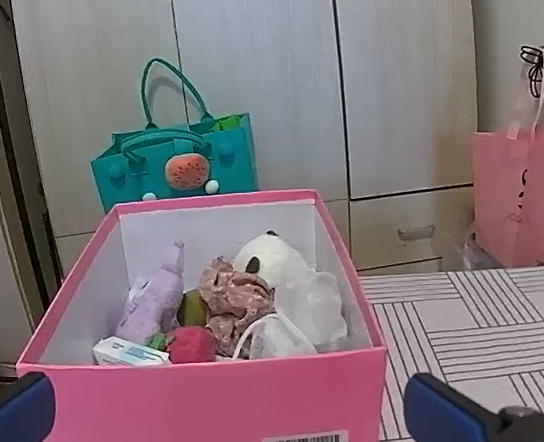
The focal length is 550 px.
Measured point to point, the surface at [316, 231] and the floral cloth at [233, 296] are 5.5 in apart.
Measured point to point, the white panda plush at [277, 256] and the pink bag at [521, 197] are 26.8 in apart.
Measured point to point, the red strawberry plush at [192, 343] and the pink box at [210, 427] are 5.2 in apart.
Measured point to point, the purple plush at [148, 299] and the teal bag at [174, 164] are 22.0 in apart.
